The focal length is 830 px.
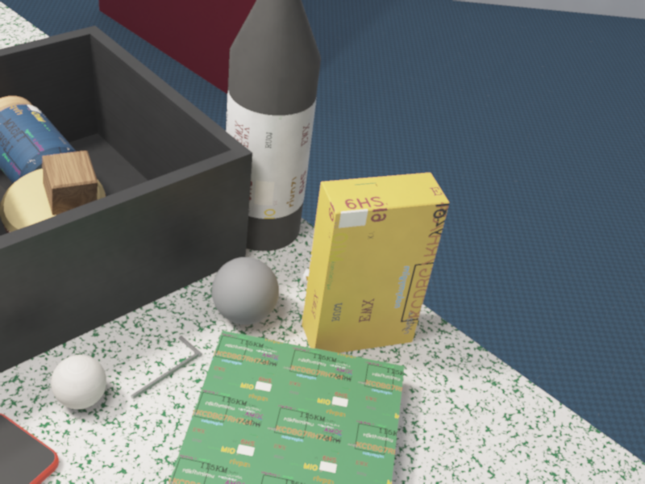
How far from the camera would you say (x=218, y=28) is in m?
2.404

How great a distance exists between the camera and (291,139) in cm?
71.2

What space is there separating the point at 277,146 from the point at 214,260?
11.9 cm

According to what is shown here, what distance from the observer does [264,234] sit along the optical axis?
774mm

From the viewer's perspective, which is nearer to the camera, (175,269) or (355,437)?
(355,437)

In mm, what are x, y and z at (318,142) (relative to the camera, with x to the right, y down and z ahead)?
(-10, -283, 2370)

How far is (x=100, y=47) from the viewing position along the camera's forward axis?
81.7cm

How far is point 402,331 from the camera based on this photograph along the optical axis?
2.312 ft

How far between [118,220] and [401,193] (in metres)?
0.217

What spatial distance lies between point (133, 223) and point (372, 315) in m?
0.204

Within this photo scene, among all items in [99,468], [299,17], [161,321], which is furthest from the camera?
[161,321]

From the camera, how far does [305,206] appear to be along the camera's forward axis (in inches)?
84.29

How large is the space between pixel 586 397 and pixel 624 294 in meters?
0.376

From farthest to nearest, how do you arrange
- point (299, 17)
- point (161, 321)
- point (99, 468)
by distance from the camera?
1. point (161, 321)
2. point (299, 17)
3. point (99, 468)

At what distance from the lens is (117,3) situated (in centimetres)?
272.4

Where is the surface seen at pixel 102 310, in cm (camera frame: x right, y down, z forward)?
(-18.0, 5.7, 68.5)

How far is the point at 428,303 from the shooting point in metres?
1.917

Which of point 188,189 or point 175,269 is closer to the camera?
point 188,189

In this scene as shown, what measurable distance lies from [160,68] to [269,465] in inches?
85.16

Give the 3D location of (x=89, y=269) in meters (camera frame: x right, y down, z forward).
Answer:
(-0.181, 0.022, 0.648)

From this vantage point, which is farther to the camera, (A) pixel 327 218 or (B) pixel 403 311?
(B) pixel 403 311

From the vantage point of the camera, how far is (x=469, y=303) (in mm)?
1933

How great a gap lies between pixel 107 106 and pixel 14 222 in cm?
22.1
